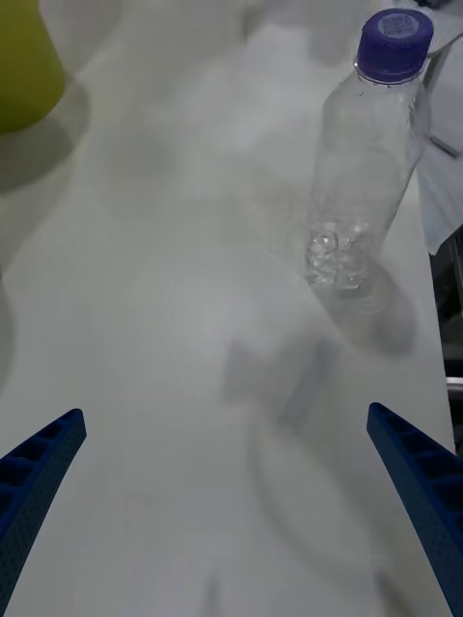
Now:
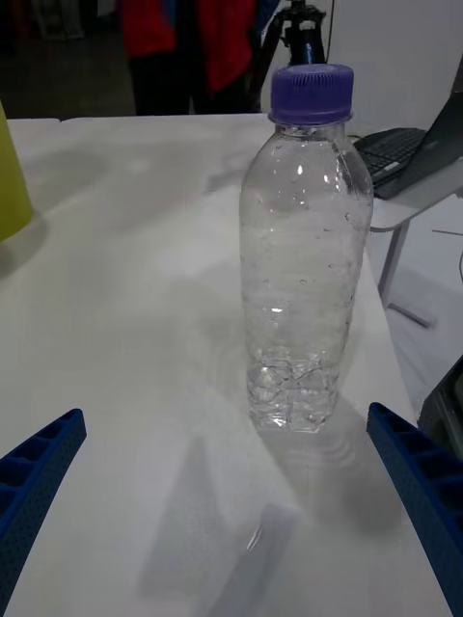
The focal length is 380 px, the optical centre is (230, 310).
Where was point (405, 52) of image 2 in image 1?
out of view
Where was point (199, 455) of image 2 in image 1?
[269, 307]
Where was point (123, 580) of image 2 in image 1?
[231, 384]
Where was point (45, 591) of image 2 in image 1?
[184, 390]
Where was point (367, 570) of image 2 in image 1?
[385, 374]
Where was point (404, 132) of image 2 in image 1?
out of view
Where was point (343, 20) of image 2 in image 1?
out of view
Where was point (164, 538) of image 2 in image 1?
[252, 360]
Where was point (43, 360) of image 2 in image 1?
[132, 237]
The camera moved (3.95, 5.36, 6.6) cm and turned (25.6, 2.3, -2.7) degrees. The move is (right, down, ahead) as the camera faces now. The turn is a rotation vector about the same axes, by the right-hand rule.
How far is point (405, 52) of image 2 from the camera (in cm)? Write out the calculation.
Match in image 1: out of view, so can't triangulate
Estimated depth ≈ 192.0 cm
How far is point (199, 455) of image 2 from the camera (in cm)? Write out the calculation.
Match in image 1: (269, 307)
Lens distortion: small
Corrected for the turn = (269, 307) rotated by (-25.6, -2.3, 2.7) degrees = (252, 490)
Shift in x = 252 - 199 = 53 px
Pixels from centre = 252 - 230 = 22 px
Depth = (focal length · move right - pixels from centre · move ahead) / shift = (380 · 3.95 - 22 · 6.6) / 53 = (1501 - 145.2) / 53 = 1355.8 / 53 = 25.6 cm
